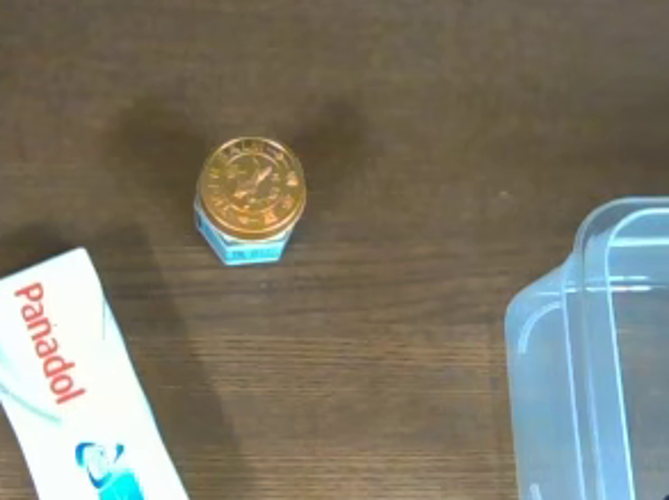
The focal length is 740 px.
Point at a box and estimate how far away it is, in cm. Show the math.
Location: (37, 313)
Edge pixels: (24, 450), (147, 401)
Size in the image = √((147 − 24)² + (450 − 401)²) = 132 px
Actual size ≈ 4.6 cm
Distance = focal length × actual size / size in the image = 740 × 4.6 / 132 = 25.8 cm
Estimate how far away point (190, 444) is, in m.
0.299
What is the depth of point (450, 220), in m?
0.331
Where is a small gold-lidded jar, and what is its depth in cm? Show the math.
Location: (252, 181)
Edge pixels: (195, 200), (304, 200)
Size in the image = 304 − 195 = 109 px
Actual size ≈ 4.0 cm
Distance = focal length × actual size / size in the image = 740 × 4.0 / 109 = 27.2 cm
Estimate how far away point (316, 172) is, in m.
0.330
